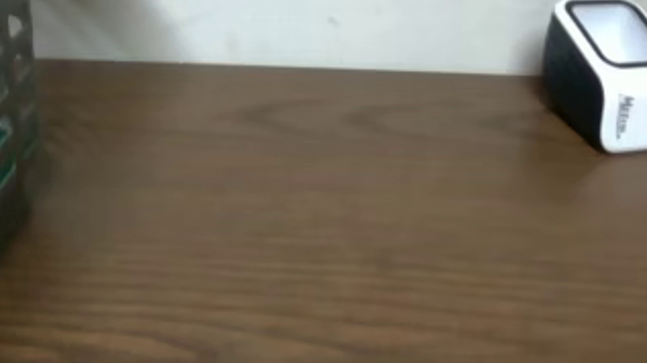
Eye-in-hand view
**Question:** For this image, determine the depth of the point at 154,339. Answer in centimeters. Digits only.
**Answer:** 32.7

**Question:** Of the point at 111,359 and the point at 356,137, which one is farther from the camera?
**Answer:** point at 356,137

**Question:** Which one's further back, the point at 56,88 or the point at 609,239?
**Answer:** point at 56,88

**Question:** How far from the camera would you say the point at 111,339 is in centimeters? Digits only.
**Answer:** 32.7

